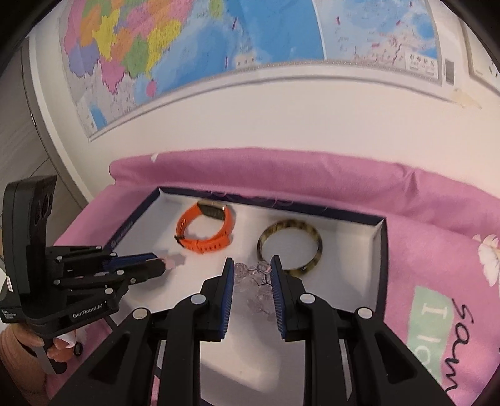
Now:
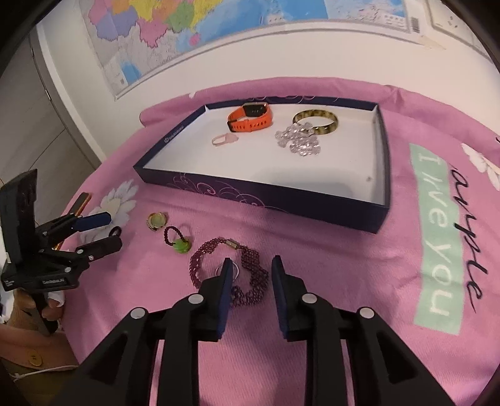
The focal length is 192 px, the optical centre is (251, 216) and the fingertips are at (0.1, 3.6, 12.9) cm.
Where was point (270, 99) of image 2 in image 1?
[231, 197]
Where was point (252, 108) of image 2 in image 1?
[208, 210]
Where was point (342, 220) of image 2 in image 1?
out of view
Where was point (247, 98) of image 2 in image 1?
[204, 190]
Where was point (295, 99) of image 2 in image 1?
[265, 203]
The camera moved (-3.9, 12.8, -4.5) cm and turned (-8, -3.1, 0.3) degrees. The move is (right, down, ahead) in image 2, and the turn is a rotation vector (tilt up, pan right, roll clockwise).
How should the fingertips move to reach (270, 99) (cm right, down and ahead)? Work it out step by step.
Match in image 1: (231, 197)
Lens distortion: too large to triangulate
Estimated depth ~ 25.3 cm
Right of the camera ~ 2.9 cm
Down from the camera ~ -17.9 cm
Offset = (right, down, depth) - fingertips = (2.9, -17.9, 25.3) - (0.1, 3.6, 12.9) = (2.8, -21.5, 12.4) cm
Between the fingers? no
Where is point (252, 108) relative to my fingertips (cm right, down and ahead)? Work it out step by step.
Match in image 1: (208, 210)
Lens distortion: too large to triangulate
Estimated depth ~ 26.4 cm
Right of the camera ~ 0.2 cm
Down from the camera ~ -16.6 cm
Offset = (right, down, depth) - fingertips = (0.2, -16.6, 26.4) - (0.1, 3.6, 12.9) = (0.1, -20.2, 13.5) cm
Between the fingers? no
